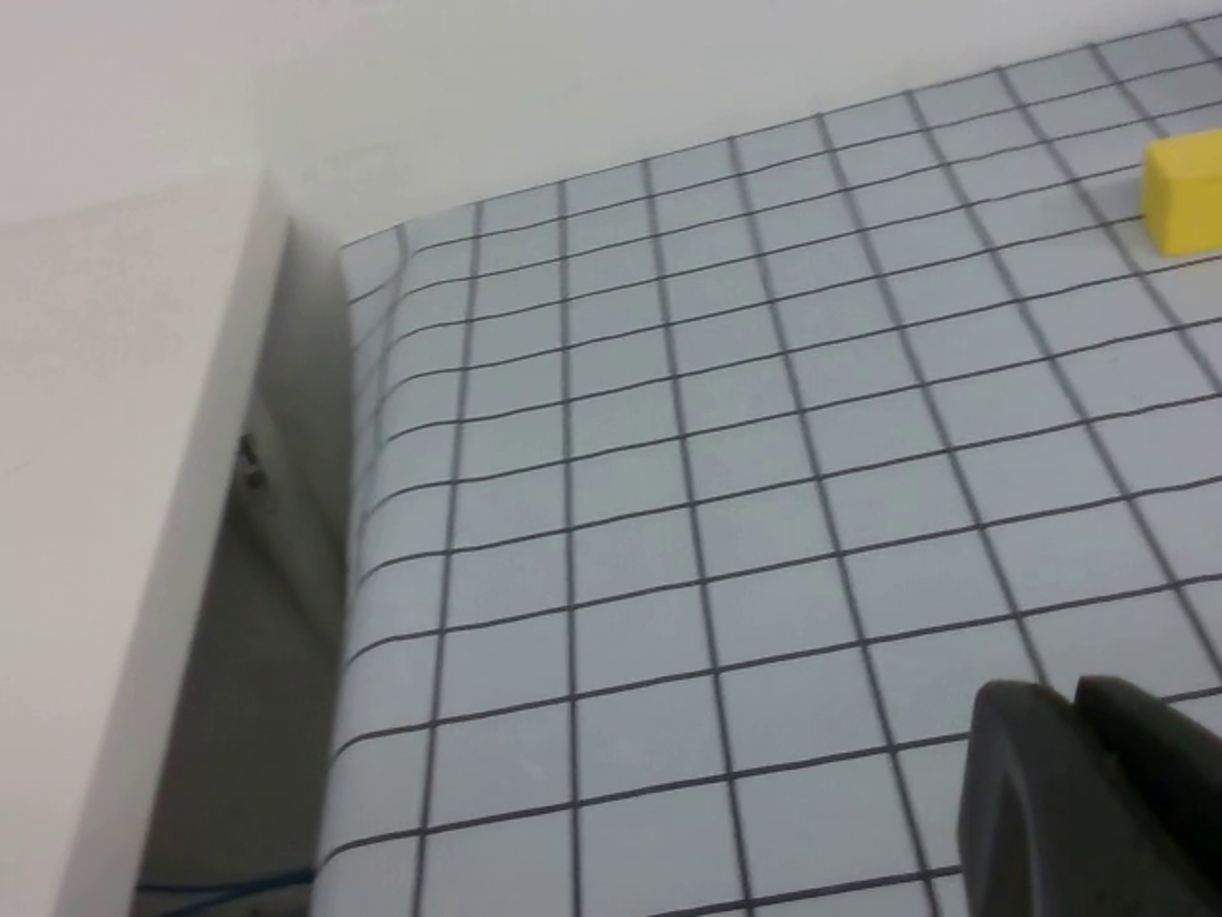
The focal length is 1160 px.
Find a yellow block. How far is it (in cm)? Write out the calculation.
Position in the image: (1184, 191)
Endpoints: (1180, 136), (1180, 256)
Apparent span = 256 - 136 = 120 px
Physical span ≈ 5.0 cm
Distance from the camera = focal length · physical span / apparent span = 1160 · 5.0 / 120 = 48.3 cm
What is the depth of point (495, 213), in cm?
63.7
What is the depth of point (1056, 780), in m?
0.093
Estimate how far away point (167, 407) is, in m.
0.494
